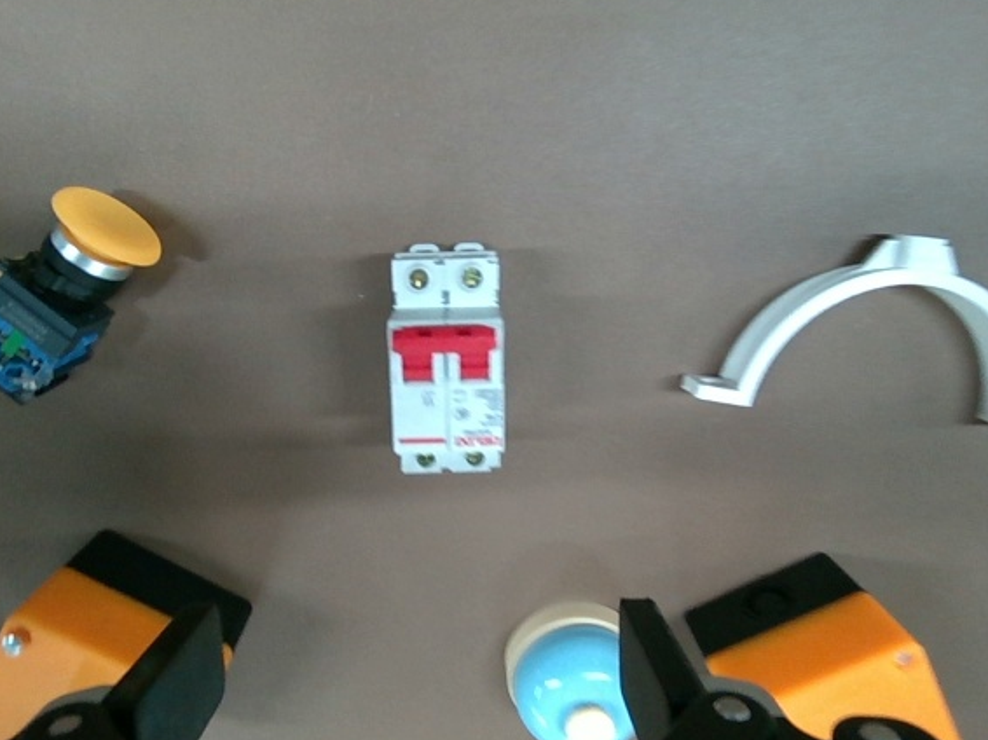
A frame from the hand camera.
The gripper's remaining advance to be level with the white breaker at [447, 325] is 5.1 centimeters.
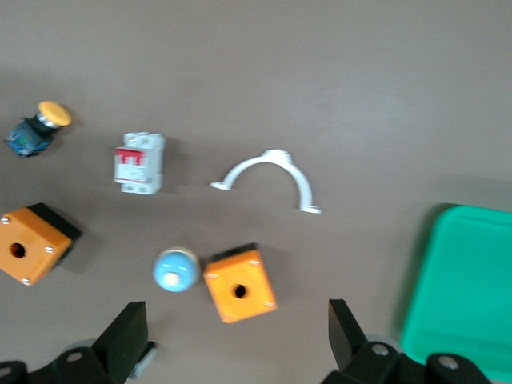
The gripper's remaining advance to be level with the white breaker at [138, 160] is 22.1 centimeters.
